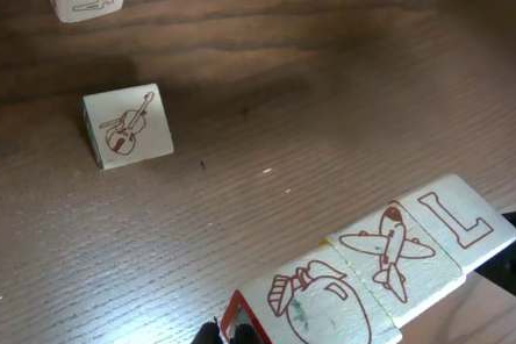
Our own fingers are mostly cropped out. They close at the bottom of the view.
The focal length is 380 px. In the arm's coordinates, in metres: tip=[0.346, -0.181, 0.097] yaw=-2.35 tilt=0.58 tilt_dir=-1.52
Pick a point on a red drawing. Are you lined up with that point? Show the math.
Red drawing: pixel (316, 300)
Going straight down, the gripper lands at: (142, 267)
Error right in the picture ≈ 0.019 m
Error up in the picture ≈ 0.012 m, ignoring height (the point only appears below the landing spot because of the viewpoint)
Picture right, in the arm's axes = (cos(yaw), sin(yaw)) = (cos(-2.35), sin(-2.35)) = (-0.703, -0.711)
Picture up, in the arm's axes = (-sin(yaw), cos(yaw)) = (0.711, -0.703)
Move = error right × picture right + error up × picture up = 0.019 × (-0.703, -0.711) + 0.012 × (0.711, -0.703) = (-0.005, -0.022) m
New position = tip + move = (0.346, -0.181) + (-0.005, -0.022) = (0.341, -0.203) m
Distance to move = √((-0.005)² + (-0.022)²) = 0.023 m
Lined up (within 0.02 m)? 0.023 ≥ 0.02, so no
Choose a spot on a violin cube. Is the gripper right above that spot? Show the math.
Violin cube: pixel (123, 112)
Going straight down, the gripper lands at: (142, 267)
Error right in the picture ≈ -0.014 m
Error up in the picture ≈ 0.071 m
Picture right, in the arm's axes = (cos(yaw), sin(yaw)) = (cos(-2.35), sin(-2.35)) = (-0.703, -0.711)
Picture up, in the arm's axes = (-sin(yaw), cos(yaw)) = (0.711, -0.703)
Move = error right × picture right + error up × picture up = -0.014 × (-0.703, -0.711) + 0.071 × (0.711, -0.703) = (0.060, -0.040) m
New position = tip + move = (0.346, -0.181) + (0.060, -0.040) = (0.406, -0.221) m
Distance to move = √(0.060² + (-0.040)²) = 0.072 m
Lined up (within 0.02 m)? 0.072 ≥ 0.02, so no
